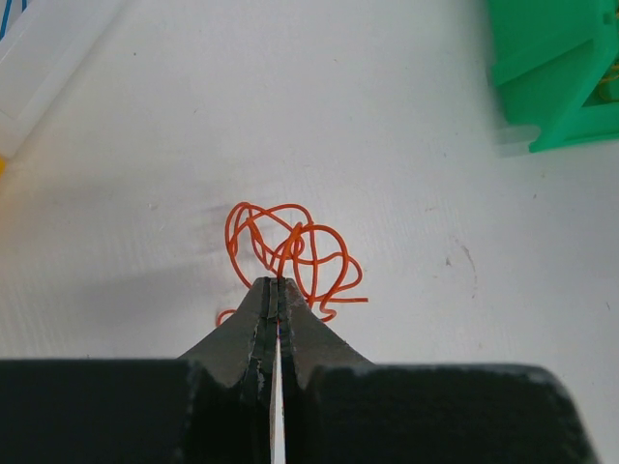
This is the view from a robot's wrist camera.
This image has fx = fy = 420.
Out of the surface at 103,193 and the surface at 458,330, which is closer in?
surface at 103,193
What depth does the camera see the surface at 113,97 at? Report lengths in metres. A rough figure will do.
0.22
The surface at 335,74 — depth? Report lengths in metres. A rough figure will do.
0.26
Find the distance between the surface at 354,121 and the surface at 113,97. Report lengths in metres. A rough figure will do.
0.14
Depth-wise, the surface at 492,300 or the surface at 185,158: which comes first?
surface at 185,158
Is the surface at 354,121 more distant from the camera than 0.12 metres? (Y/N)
Y
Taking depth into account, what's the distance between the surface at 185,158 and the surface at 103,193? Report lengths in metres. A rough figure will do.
0.05
